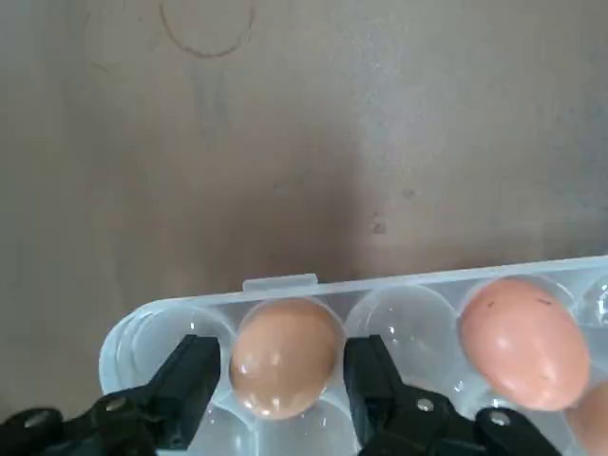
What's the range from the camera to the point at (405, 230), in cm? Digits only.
17.5

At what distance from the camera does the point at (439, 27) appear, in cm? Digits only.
15.8

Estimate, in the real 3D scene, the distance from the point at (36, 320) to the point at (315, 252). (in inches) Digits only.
6.1

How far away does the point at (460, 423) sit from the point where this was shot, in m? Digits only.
0.090

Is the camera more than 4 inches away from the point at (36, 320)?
Yes

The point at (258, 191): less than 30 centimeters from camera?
Yes

